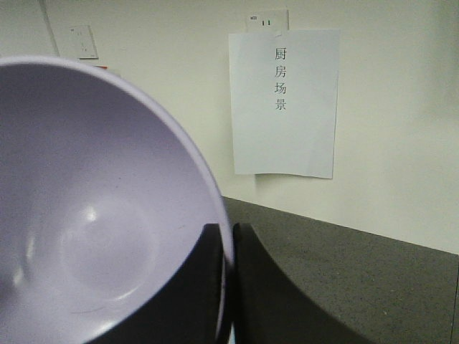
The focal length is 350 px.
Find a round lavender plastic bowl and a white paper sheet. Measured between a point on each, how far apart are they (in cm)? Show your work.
Round lavender plastic bowl: at (110, 195), depth ≈ 16.7 cm
White paper sheet: at (282, 73), depth ≈ 68.2 cm
Difference across the image ≈ 23.8 cm
Depth difference = 68.2 - 16.7 = 51.5 cm
Distance = √(difference across the image² + depth difference²) = √(23.8² + 51.5²) = 56.7 cm
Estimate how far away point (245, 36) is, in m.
0.668
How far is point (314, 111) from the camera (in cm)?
69.4
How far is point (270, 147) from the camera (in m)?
0.764
